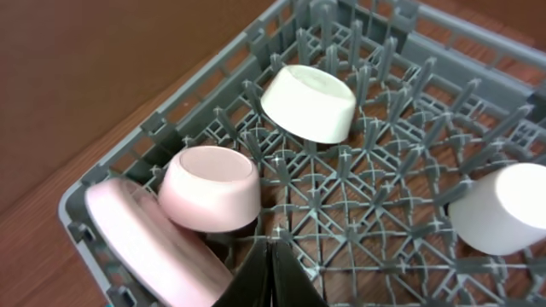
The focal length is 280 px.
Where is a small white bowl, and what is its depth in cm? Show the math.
Position in the image: (309, 101)
Opposite edges: (268, 85), (351, 121)
Span in the image = sqrt((351 - 268)^2 + (121 - 85)^2) = 90 px
Physical span: about 10.3 cm
Distance from the camera = focal length * physical span / span in the image = 280 * 10.3 / 90 = 32.0 cm
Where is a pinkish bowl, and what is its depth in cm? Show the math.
Position in the image: (209, 188)
Opposite edges: (159, 189), (259, 189)
Span in the image = 259 - 159 = 100 px
Physical span: about 10.6 cm
Distance from the camera = focal length * physical span / span in the image = 280 * 10.6 / 100 = 29.7 cm
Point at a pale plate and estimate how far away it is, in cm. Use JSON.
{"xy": [146, 247], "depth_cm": 19.2}
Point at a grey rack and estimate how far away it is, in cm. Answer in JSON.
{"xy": [153, 128], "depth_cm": 36.1}
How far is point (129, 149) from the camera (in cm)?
35.3
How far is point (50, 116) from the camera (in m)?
0.402
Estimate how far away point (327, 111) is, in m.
0.300
